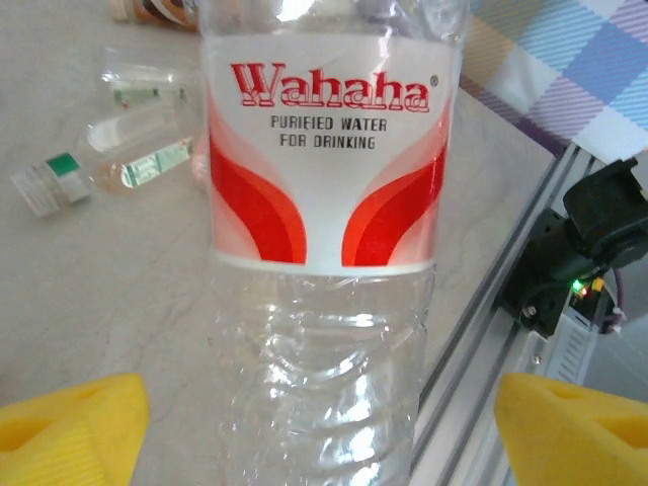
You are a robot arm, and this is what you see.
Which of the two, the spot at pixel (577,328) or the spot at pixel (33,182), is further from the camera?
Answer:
The spot at pixel (577,328) is further.
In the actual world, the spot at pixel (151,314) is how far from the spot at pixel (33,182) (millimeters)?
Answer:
I get 142 mm.
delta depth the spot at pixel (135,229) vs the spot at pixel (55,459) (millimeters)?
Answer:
I'd say 305 mm.
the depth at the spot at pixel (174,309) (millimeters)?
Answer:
Maybe 339 mm.
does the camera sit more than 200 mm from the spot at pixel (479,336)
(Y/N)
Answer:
Y
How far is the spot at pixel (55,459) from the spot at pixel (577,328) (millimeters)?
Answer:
~527 mm
